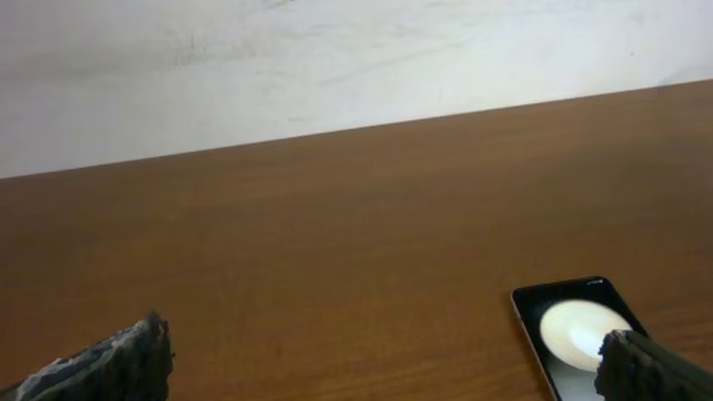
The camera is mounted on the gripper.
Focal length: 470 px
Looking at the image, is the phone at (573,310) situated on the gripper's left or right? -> right
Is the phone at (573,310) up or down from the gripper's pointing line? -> down
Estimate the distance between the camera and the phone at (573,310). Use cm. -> 30.5
